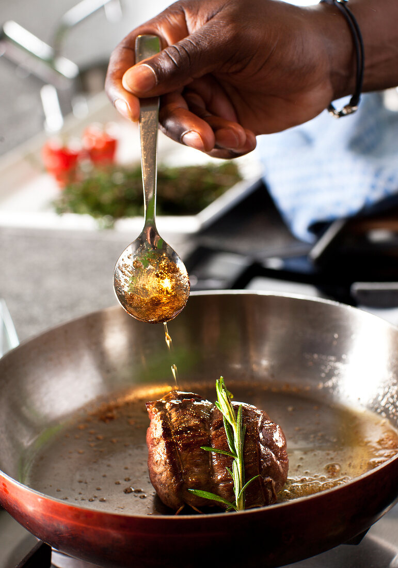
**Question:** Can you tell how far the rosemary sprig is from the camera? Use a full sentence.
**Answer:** The range from the camera to the rosemary sprig is 46.6 centimetres.

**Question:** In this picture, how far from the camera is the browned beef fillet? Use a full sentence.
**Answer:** The z-distance from the camera to the browned beef fillet is 47.3 centimetres.

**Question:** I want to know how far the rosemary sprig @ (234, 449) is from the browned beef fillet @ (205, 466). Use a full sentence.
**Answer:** The direct distance between the rosemary sprig @ (234, 449) and the browned beef fillet @ (205, 466) works out to 2.0 centimetres.

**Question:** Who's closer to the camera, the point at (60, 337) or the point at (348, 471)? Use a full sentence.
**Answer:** Of the point at (60, 337) and the point at (348, 471), the one in front from the camera's view is the point at (348, 471).

